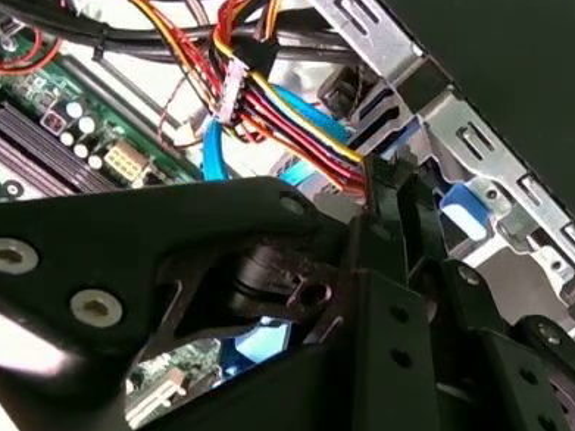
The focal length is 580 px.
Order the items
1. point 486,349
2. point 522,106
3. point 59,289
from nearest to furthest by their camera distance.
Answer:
point 59,289 < point 486,349 < point 522,106

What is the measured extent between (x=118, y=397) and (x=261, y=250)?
41mm

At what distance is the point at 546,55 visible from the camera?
0.140 metres

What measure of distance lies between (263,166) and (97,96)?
9.7 cm

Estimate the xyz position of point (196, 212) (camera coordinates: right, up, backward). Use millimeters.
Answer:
(-15, 0, -100)

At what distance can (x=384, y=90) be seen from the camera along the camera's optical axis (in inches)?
10.70

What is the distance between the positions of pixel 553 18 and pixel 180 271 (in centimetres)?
10.7

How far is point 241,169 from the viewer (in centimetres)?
34.2

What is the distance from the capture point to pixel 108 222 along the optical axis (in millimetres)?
89

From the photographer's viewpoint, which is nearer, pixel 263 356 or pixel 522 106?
pixel 522 106

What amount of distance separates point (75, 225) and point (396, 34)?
0.095 m

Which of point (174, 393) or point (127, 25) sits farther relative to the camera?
point (174, 393)

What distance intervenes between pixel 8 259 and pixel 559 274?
0.167 m

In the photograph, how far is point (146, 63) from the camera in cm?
32.2

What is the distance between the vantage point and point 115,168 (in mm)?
339

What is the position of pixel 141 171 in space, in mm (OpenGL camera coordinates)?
(-80, 24, -335)

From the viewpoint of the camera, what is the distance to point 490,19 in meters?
0.138

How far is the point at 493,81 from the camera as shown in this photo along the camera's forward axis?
145 millimetres

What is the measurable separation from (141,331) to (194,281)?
27mm

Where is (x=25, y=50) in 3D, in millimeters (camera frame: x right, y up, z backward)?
(-132, 83, -313)

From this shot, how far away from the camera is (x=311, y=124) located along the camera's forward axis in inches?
8.32

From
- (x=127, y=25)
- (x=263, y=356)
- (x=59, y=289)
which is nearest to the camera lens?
(x=59, y=289)

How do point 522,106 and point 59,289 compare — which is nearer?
point 59,289
